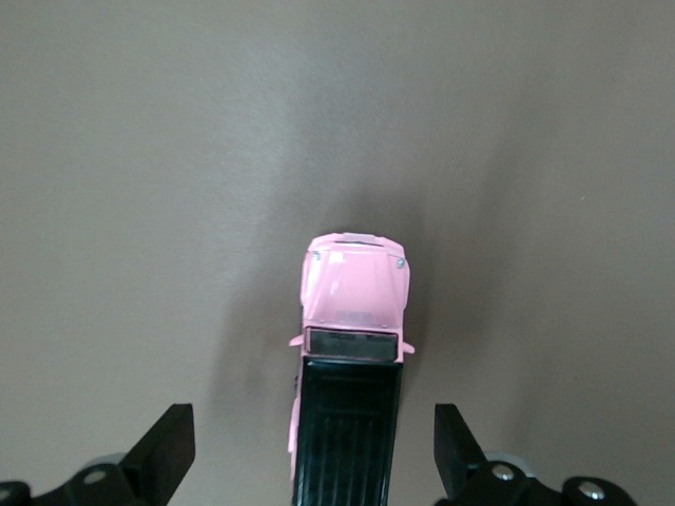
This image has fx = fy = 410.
**Question:** Figure out whether the pink jeep toy @ <354, 273> lies left or right of the hand.
**Answer:** Right.

**Question:** in the cam frame, jaws up or down toward the pink jeep toy @ <354, 273>
**Answer:** Up.

